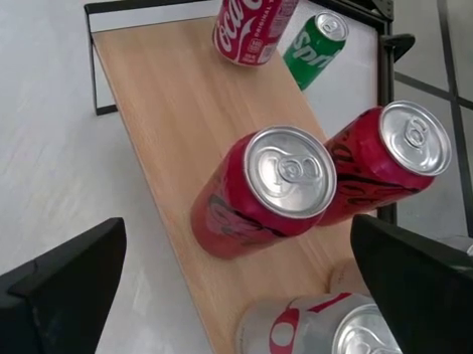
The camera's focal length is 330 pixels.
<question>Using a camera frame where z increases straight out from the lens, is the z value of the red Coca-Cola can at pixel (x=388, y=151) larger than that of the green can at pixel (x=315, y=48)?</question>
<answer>no</answer>
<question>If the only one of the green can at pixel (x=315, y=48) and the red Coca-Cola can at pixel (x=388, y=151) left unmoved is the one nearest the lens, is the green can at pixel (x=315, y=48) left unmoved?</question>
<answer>no</answer>
